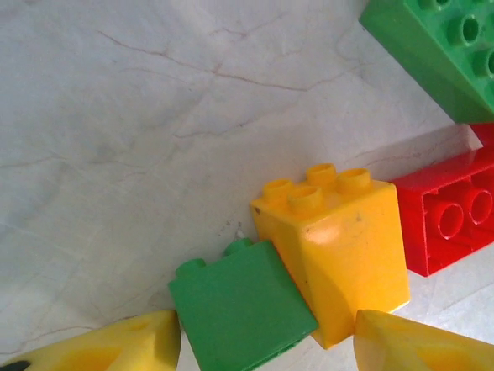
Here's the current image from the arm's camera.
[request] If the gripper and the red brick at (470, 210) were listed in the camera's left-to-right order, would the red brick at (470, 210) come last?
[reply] yes
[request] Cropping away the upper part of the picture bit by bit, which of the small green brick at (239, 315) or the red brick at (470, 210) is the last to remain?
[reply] the small green brick
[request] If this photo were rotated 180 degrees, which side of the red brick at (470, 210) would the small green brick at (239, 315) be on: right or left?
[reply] right
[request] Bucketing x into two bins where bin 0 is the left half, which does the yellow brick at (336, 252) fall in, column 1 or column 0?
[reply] column 1
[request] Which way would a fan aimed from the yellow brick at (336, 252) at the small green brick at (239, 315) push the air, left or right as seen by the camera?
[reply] left
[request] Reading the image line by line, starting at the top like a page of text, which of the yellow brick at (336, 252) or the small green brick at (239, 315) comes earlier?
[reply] the yellow brick
